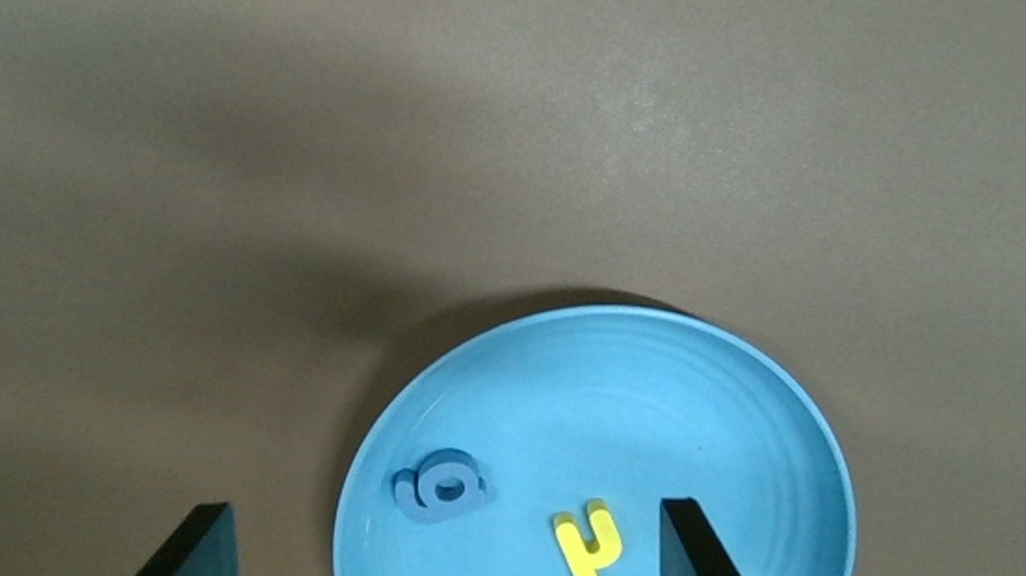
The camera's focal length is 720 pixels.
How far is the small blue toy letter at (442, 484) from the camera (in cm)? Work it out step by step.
Actual size: about 3.3 cm
Edges: (397, 503), (476, 471)
Apparent size = sqrt((476 - 397)^2 + (503 - 471)^2) = 85 px
Depth = focal length * actual size / apparent size = 720 * 3.3 / 85 = 28.0 cm
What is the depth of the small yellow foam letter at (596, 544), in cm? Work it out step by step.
Actual size: about 2.3 cm
Edges: (565, 558), (618, 535)
Apparent size = sqrt((618 - 565)^2 + (558 - 535)^2) = 58 px
Depth = focal length * actual size / apparent size = 720 * 2.3 / 58 = 28.6 cm
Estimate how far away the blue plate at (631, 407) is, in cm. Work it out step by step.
Actual size: about 18.9 cm
Edges: (341, 498), (852, 498)
Apparent size = 852 - 341 = 511 px
Depth = focal length * actual size / apparent size = 720 * 18.9 / 511 = 26.6 cm
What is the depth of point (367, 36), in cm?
25.4
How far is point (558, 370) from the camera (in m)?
0.276
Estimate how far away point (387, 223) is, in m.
0.267
